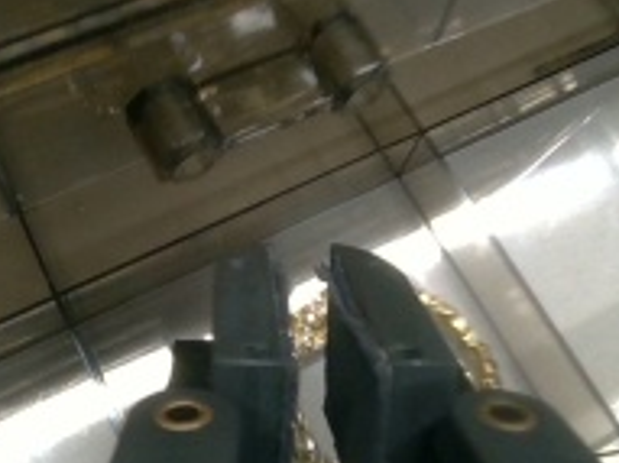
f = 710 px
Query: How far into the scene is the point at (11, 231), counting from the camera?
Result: Around 135mm.
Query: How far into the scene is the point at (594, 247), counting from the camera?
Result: Around 154mm.
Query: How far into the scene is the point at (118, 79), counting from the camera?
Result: Around 85mm.
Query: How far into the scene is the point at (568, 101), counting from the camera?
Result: Around 168mm.
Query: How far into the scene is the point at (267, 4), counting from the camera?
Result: Around 87mm.
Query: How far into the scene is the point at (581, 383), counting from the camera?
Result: Around 141mm.
